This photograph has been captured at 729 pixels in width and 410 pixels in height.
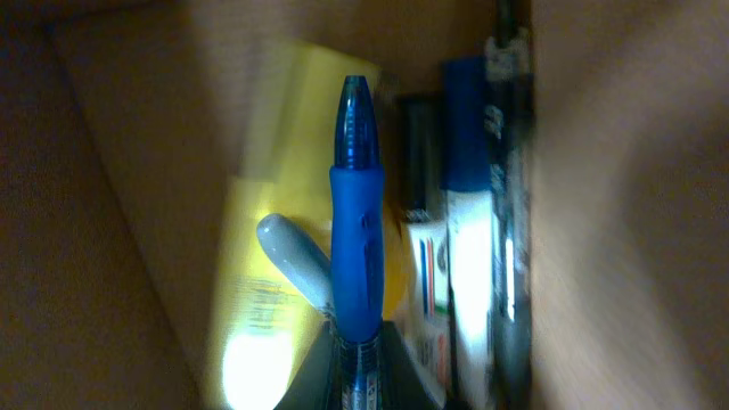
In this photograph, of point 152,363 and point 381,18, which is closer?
point 381,18

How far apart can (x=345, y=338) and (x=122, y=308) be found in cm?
8.3

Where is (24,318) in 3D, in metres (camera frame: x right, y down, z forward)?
(-0.080, 0.027, 0.087)

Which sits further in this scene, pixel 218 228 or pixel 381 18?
pixel 218 228

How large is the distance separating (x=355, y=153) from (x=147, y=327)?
0.104m

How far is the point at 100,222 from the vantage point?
0.114 m

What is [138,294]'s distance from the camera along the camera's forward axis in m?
0.126

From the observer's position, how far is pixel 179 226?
126 mm

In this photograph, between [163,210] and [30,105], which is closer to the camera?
[30,105]

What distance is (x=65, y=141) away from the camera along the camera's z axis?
10.5 centimetres

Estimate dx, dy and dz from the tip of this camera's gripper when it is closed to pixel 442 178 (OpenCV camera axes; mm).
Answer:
(25, -42, 16)

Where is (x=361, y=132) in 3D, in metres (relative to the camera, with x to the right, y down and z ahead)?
(0.000, -0.015, 0.078)

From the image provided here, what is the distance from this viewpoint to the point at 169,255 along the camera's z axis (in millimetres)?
129

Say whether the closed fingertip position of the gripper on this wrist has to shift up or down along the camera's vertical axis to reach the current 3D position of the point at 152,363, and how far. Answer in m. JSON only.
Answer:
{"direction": "down", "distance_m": 0.021}

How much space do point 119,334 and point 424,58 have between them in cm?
12.7

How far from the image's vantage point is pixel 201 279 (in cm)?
13.3

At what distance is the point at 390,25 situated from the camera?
10.7 cm

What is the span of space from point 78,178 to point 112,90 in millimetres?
28

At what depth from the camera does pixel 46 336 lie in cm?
9.2

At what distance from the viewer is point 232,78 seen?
11.1cm

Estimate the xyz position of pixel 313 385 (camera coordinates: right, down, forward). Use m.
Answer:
(-0.008, 0.031, 0.062)

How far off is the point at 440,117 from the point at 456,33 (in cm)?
2.6

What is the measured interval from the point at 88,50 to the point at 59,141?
0.092 feet

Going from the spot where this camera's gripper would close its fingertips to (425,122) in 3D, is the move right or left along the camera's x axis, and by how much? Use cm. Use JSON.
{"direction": "right", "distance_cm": 1.9}

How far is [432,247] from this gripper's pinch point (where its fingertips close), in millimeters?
38
